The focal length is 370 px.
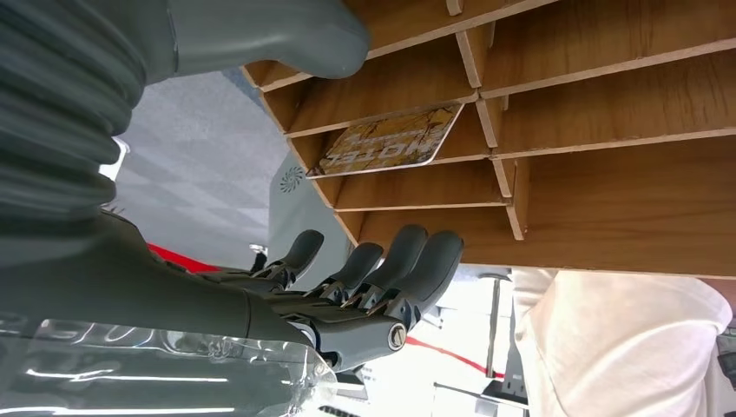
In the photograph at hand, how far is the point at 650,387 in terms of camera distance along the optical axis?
30.3cm

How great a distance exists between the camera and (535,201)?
0.16m

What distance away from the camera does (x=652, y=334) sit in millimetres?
307

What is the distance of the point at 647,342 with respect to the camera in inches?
12.12

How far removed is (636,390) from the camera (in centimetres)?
30.7

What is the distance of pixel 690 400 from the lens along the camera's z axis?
0.30 meters

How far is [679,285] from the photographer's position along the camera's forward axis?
1.009ft

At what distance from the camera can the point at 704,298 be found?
30.3 centimetres
